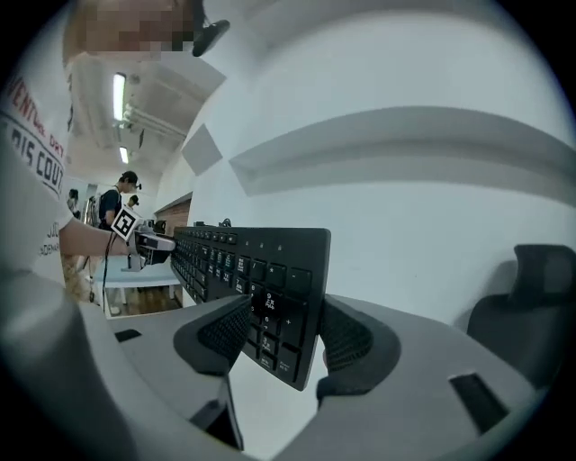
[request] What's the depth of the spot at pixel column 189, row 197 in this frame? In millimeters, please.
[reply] The depth is 1213 millimeters.
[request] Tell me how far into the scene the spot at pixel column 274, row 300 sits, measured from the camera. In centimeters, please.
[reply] The spot at pixel column 274, row 300 sits about 9.9 centimeters away.
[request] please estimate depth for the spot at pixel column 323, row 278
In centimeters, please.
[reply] Around 8.7 centimeters.
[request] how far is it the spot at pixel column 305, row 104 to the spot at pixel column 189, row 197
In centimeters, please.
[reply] About 136.4 centimeters apart.
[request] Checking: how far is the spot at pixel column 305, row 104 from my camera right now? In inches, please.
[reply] Around 15.0 inches.
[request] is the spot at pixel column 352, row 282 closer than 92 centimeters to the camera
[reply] Yes.
